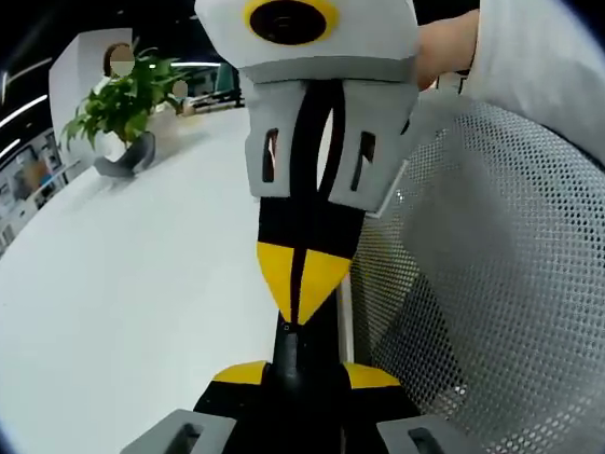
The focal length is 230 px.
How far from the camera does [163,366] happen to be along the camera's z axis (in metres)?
0.112

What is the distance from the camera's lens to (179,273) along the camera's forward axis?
0.182m

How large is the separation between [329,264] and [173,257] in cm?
17.2

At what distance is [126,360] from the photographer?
0.358 feet

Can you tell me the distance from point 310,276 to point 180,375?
109 millimetres

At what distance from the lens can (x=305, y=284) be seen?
0.106m

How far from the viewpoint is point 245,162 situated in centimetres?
39.4

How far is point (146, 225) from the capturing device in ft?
0.814

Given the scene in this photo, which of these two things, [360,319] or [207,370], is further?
[360,319]

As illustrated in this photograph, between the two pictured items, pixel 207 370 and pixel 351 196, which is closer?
pixel 351 196

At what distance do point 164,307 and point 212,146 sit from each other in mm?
469

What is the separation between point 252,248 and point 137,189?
1.069ft

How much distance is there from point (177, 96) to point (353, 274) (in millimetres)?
690

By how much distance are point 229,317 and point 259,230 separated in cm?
7.9

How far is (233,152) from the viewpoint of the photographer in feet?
1.484

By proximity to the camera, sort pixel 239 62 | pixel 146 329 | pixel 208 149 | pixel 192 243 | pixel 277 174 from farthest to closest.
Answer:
pixel 208 149, pixel 192 243, pixel 146 329, pixel 277 174, pixel 239 62

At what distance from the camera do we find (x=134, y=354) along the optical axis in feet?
0.377

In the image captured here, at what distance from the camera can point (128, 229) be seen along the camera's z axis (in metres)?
0.245

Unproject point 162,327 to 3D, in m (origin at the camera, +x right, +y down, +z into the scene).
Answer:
(-0.107, 0.073, 0.137)

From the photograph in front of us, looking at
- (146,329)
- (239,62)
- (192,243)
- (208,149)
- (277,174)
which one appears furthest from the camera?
(208,149)

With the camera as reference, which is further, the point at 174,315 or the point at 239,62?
the point at 174,315

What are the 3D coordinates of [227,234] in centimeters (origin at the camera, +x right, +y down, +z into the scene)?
(-7.7, 0.7, 22.5)

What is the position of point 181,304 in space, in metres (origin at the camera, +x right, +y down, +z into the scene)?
(-0.096, 0.059, 0.155)
